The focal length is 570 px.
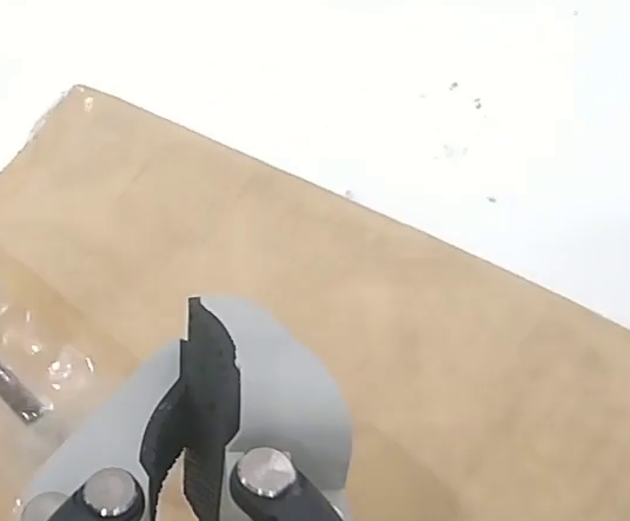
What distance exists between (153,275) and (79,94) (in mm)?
107

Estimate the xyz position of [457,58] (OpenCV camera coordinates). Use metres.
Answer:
(0.086, -0.126, 0.403)

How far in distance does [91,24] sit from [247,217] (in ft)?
1.428

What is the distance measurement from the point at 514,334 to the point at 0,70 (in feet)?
1.927

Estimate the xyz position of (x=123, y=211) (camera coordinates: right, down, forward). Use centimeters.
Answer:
(-7.9, -1.9, 22.2)

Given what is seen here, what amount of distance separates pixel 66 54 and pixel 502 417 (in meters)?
0.531

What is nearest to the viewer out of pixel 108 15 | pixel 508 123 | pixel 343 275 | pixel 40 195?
pixel 343 275

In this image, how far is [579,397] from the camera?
153 mm

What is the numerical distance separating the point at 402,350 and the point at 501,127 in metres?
0.244

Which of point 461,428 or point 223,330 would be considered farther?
point 461,428

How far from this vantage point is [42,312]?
215 millimetres

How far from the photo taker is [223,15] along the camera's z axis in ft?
1.583

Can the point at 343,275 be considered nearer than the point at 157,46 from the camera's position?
Yes

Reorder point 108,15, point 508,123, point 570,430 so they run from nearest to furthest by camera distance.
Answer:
1. point 570,430
2. point 508,123
3. point 108,15

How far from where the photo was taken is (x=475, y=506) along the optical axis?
147 millimetres

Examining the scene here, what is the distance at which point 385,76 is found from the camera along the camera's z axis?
0.414 m

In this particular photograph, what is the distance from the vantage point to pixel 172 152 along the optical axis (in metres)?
0.225

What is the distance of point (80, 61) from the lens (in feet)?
1.712

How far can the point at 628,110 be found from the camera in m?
0.357

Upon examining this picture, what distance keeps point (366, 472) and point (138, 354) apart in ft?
0.294

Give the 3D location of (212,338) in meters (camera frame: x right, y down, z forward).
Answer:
(-0.020, 0.015, 0.101)

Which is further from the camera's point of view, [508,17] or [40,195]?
[508,17]

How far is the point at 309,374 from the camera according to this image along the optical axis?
0.094m
